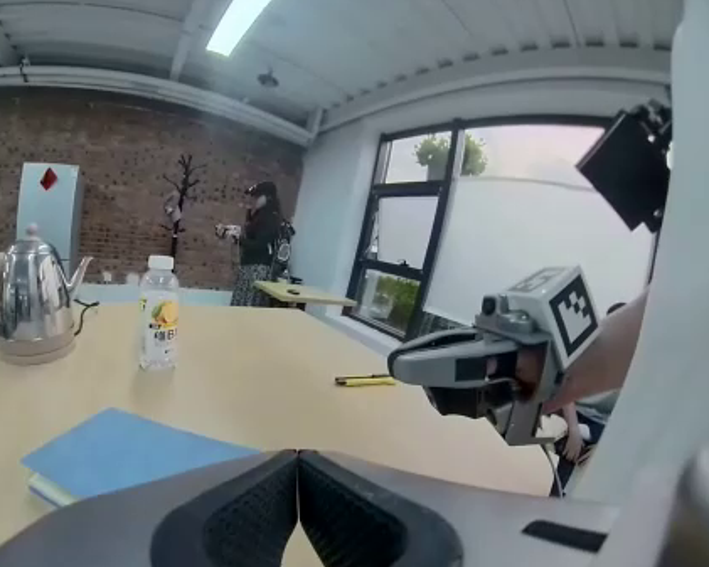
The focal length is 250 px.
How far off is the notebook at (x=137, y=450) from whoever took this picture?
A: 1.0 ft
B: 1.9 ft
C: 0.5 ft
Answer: C
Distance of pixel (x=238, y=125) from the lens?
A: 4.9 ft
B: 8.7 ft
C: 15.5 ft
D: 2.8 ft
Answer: B
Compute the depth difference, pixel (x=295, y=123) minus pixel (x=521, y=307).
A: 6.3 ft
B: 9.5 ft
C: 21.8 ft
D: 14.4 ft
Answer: B
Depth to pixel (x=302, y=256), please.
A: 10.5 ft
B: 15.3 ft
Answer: A
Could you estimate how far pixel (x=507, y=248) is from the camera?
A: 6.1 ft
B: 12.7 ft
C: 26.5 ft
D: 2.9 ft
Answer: A
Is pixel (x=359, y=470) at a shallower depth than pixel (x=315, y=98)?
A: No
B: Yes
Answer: B
